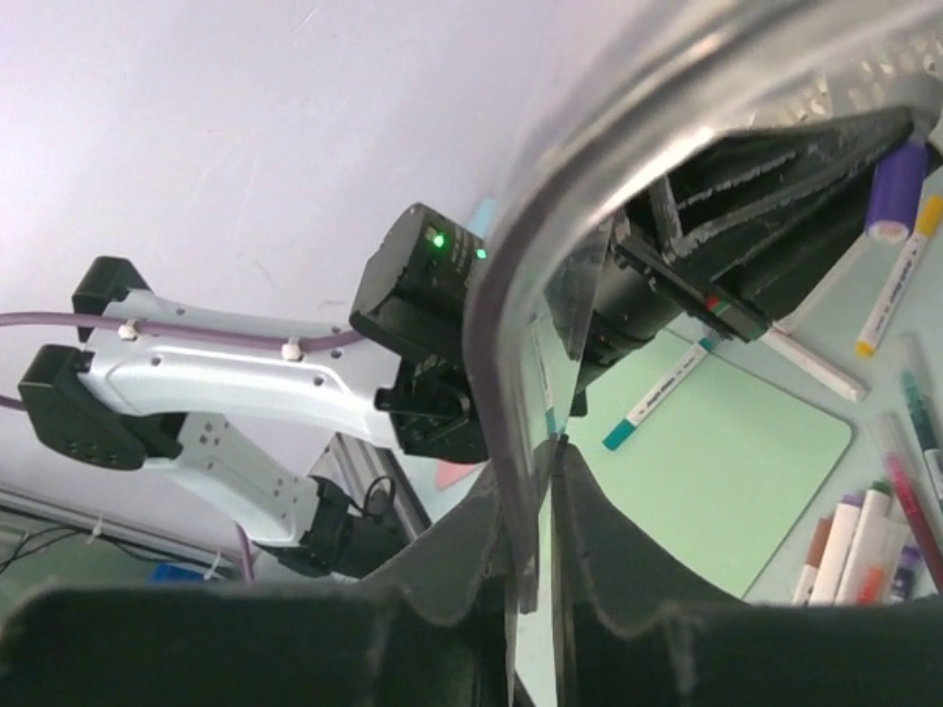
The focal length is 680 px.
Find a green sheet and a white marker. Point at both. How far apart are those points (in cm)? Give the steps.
Green sheet: pixel (714, 476), depth ≈ 49.1 cm
White marker: pixel (898, 289), depth ≈ 45.0 cm
Difference across the image ≈ 17.4 cm
Depth difference = 49.1 − 45.0 = 4.1 cm
Distance = √(difference across the image² + depth difference²) = √(17.4² + 4.1²) = 17.9 cm
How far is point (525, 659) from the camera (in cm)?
54.6
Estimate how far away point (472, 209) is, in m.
0.959
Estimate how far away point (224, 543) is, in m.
1.009
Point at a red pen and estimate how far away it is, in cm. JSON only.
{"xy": [889, 429], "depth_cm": 41.6}
